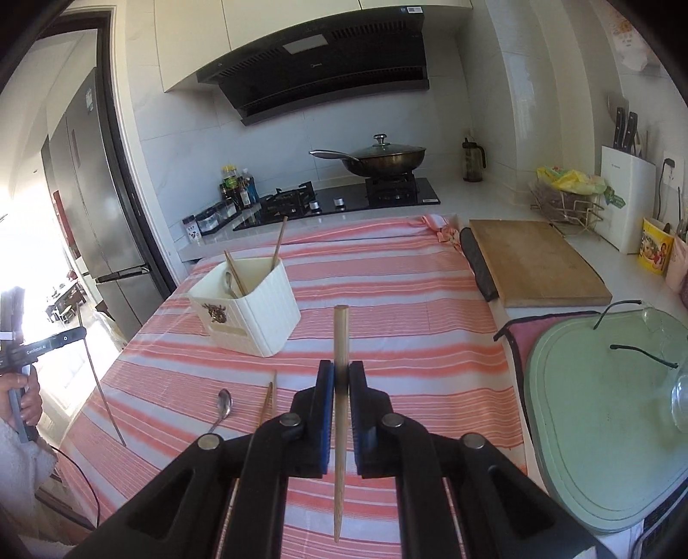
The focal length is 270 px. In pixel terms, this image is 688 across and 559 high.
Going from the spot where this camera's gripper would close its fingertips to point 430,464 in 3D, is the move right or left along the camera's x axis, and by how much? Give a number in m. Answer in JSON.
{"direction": "right", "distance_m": 0.021}

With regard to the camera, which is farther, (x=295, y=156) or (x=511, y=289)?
(x=295, y=156)

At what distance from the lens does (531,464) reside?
172mm

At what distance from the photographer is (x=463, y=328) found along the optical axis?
37.2 centimetres

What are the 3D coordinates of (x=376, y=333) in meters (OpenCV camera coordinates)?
(0.060, 0.059, 0.422)

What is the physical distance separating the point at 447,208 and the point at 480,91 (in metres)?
0.579

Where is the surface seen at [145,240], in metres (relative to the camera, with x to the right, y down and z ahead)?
(-0.777, -0.227, 0.835)

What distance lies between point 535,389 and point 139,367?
0.709 meters

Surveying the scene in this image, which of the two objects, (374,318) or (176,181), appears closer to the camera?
(374,318)

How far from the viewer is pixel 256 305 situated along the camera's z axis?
0.382m

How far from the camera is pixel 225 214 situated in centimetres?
109.3

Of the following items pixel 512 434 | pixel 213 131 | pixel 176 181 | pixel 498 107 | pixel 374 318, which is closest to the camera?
pixel 512 434

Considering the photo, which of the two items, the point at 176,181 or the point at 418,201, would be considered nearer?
the point at 418,201

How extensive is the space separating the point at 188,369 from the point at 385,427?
1.584 ft

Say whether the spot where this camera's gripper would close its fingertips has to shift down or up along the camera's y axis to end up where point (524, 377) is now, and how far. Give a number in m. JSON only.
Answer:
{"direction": "down", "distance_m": 0.050}

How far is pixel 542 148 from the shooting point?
1.719 feet

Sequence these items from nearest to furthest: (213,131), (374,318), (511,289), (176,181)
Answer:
(511,289) < (374,318) < (176,181) < (213,131)

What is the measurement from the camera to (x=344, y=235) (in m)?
0.725

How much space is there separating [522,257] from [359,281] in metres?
0.334

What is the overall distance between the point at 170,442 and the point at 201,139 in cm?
128.8

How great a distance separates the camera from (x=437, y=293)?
46.4 centimetres

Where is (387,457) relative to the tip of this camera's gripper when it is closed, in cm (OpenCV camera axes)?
(1.2, 0.7, -6.7)

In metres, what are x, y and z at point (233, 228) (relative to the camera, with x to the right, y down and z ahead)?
(-0.423, -0.276, 0.976)

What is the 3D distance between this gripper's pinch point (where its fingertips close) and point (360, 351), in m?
0.274

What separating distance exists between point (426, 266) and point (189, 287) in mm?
686

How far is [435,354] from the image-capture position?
1.168 feet

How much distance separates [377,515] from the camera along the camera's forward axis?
7.84 inches
